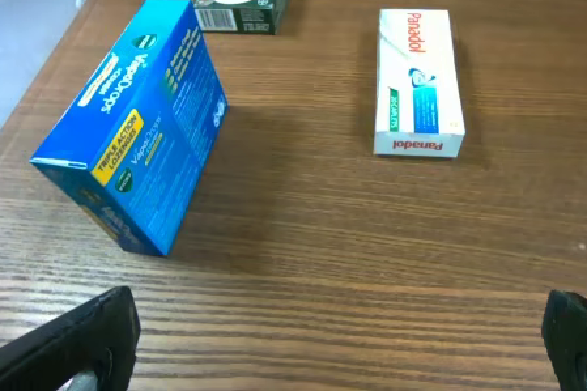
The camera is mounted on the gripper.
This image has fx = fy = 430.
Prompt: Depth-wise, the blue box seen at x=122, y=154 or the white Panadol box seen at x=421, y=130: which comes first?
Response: The blue box

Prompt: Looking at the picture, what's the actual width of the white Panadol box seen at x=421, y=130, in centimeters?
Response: Around 4.8 centimeters

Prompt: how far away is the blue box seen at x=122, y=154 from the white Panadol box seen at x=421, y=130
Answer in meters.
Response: Around 0.150 meters

